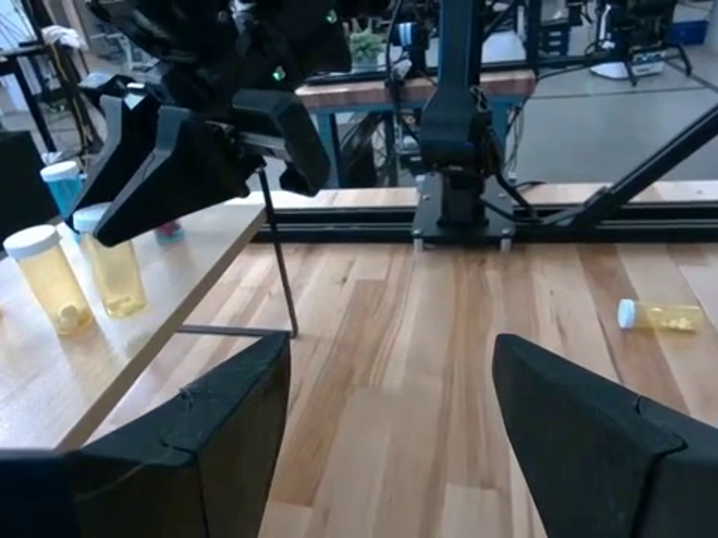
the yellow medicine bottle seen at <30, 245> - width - 0.024 m
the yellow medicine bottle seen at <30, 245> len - 0.065 m
